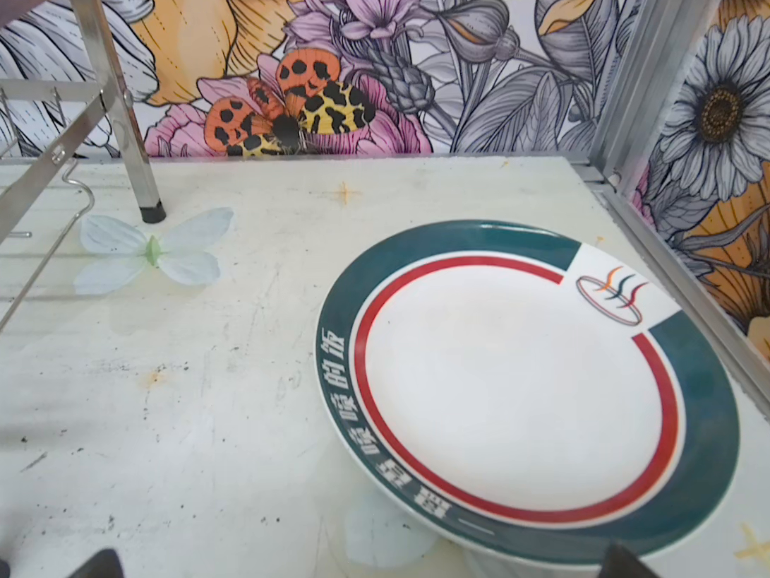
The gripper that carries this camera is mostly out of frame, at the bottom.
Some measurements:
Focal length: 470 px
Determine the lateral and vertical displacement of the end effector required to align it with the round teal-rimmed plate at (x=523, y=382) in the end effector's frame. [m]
Move 0.08 m right and 0.06 m down.
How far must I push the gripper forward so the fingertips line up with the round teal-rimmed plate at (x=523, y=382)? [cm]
Estimated 14 cm.
